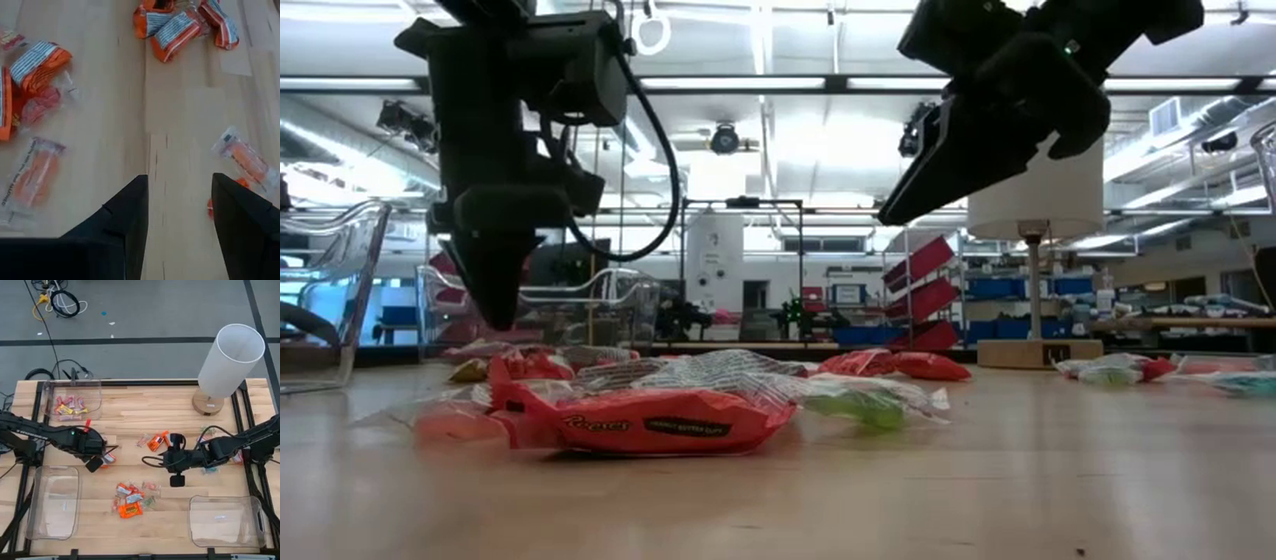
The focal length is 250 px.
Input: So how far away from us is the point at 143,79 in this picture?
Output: ~26.9 cm
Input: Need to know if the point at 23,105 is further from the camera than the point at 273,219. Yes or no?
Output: yes
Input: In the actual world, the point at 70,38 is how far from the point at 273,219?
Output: ~26.9 cm
